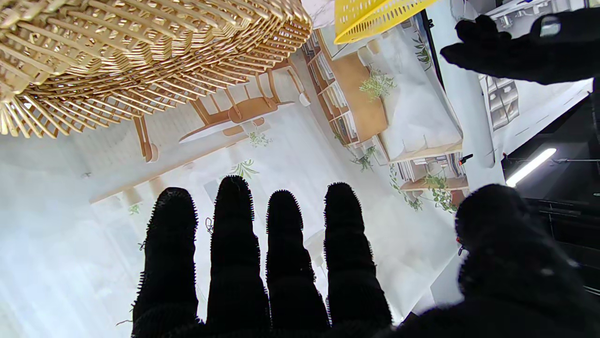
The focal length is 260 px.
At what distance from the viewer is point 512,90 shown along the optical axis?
2069 mm

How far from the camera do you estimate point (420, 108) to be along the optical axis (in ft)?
3.765

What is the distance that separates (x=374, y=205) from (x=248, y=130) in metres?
0.570

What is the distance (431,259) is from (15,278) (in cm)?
133.8

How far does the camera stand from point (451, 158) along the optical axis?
127.5 cm

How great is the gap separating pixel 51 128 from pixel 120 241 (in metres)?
0.390

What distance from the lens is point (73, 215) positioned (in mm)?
542

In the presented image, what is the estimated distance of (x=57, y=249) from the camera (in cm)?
52.2

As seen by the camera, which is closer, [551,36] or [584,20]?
[584,20]

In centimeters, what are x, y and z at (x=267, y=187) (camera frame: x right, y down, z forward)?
(-7.5, 4.5, 74.8)

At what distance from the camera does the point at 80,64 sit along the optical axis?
16.0 cm

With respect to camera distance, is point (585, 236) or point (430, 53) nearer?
point (430, 53)

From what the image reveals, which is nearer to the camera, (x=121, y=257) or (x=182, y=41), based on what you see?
(x=182, y=41)

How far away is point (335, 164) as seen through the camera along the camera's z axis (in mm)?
914

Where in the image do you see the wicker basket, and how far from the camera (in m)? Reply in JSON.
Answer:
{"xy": [141, 60], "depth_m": 0.315}

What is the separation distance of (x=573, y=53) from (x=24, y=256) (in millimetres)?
879

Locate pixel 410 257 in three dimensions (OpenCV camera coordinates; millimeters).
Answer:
(484, 352, 1053)

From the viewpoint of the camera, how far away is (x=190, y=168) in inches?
26.02
